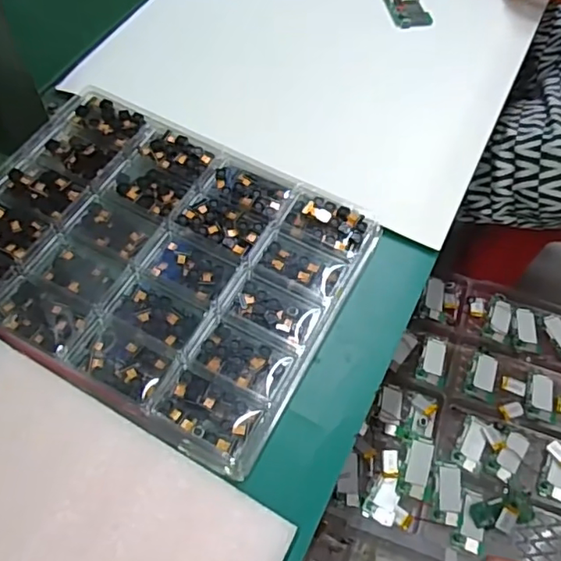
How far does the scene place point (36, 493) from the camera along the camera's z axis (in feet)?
0.98

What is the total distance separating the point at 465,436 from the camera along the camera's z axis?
0.71 m

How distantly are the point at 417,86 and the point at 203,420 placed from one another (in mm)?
379

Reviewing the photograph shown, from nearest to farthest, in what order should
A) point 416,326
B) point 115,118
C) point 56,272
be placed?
point 56,272 < point 115,118 < point 416,326

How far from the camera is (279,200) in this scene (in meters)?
0.43

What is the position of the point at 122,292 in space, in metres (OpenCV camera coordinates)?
(-0.107, 0.008, 0.382)

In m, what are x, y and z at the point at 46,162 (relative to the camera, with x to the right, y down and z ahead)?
(-0.180, -0.090, 0.435)

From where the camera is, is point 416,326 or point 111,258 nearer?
point 111,258

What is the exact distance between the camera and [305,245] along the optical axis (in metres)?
0.41

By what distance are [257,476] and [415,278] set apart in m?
0.18

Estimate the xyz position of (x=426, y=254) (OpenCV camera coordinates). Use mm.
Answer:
(109, -19, 429)

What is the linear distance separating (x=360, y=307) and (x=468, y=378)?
0.41 meters

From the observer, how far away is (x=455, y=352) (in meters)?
0.77

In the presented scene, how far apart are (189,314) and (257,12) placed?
352 mm

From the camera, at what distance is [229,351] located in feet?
1.20

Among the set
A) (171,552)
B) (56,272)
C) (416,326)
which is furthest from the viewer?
(416,326)

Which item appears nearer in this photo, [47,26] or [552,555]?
[47,26]

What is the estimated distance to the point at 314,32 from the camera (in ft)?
1.88

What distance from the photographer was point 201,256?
1.311 ft

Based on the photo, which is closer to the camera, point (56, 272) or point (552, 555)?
point (56, 272)

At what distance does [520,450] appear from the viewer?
27.52 inches

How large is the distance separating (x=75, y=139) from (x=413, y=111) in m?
0.30

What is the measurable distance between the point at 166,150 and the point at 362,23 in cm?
27.1
